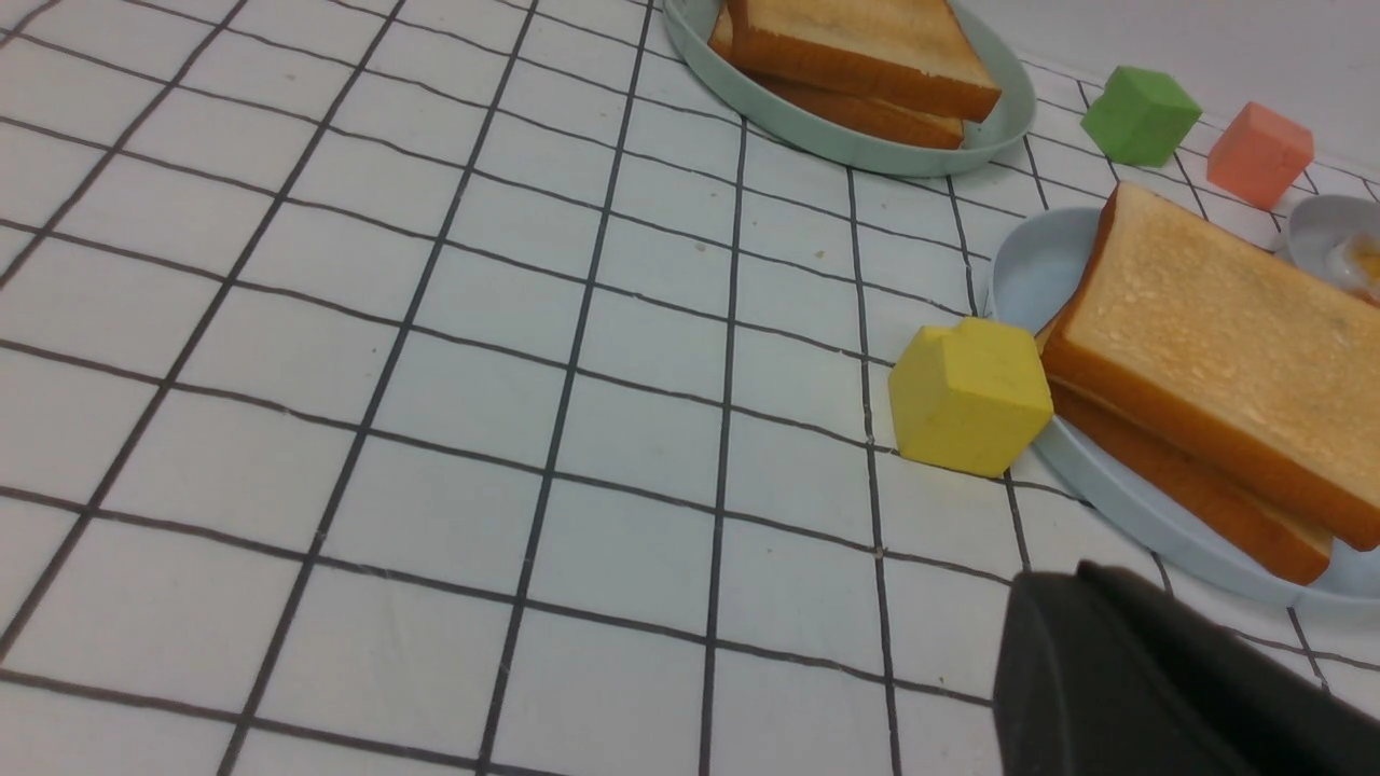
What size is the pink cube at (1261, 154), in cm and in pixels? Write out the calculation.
True span ≈ 4.6 cm
Endpoints: (1240, 195), (1282, 116)
Span in pixels = √((1282 − 1240)² + (195 − 116)²) = 89 px
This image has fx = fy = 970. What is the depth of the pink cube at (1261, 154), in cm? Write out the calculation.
Depth = focal length × true span ÷ span in pixels = 970 × 4.6 ÷ 89 = 50.1 cm
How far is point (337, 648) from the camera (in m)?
0.203
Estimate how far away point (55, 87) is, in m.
0.301
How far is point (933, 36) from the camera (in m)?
0.437
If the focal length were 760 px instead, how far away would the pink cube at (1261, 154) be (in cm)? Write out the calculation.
Depth = focal length × true span ÷ span in pixels = 760 × 4.6 ÷ 89 = 39.3 cm
